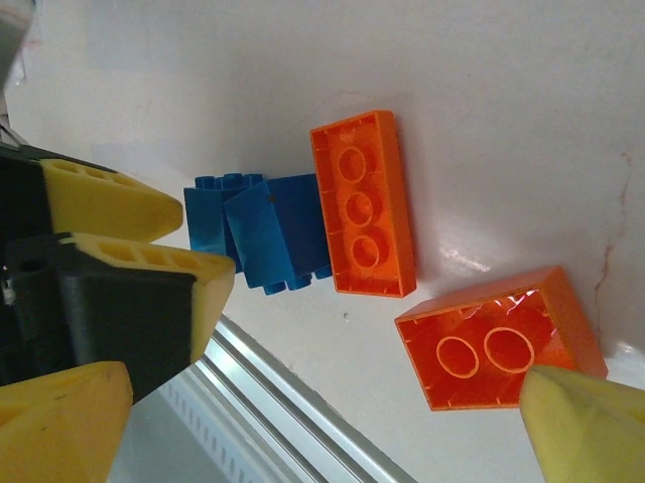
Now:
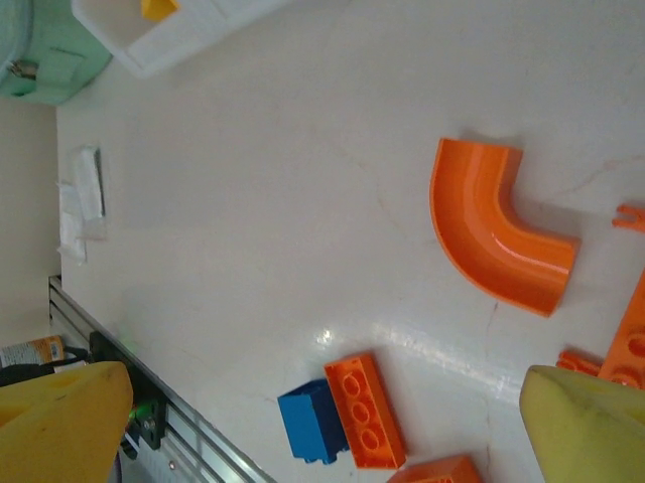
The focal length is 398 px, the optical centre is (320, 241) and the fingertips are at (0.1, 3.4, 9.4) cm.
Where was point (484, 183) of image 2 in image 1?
out of view
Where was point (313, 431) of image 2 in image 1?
[275, 239]
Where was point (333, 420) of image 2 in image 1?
[310, 222]
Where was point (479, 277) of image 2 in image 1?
out of view
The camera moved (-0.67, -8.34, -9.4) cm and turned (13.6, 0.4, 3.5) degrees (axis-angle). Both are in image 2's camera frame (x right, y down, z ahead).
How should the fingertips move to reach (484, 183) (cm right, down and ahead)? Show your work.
Match in image 1: out of view, so can't triangulate
Depth ≈ 17.2 cm
Right of the camera = (x - centre x) · depth / focal length = (484 - 320) · 17.2 / 398 = 7.1 cm
Down from the camera = (y - centre y) · depth / focal length = (183 - 241) · 17.2 / 398 = -2.5 cm
From the fingertips = (right, down, depth) - fingertips = (7.1, -2.5, 17.2) - (0.1, 3.4, 9.4) = (7.0, -5.9, 7.8) cm
Would the fingertips close on that exact spot? no
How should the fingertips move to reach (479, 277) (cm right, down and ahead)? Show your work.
Match in image 1: out of view, so can't triangulate
Depth ≈ 17.5 cm
Right of the camera = (x - centre x) · depth / focal length = (479 - 320) · 17.5 / 398 = 7.0 cm
Down from the camera = (y - centre y) · depth / focal length = (277 - 241) · 17.5 / 398 = 1.6 cm
From the fingertips = (right, down, depth) - fingertips = (7.0, 1.6, 17.5) - (0.1, 3.4, 9.4) = (6.9, -1.8, 8.1) cm
Would the fingertips close on that exact spot? no
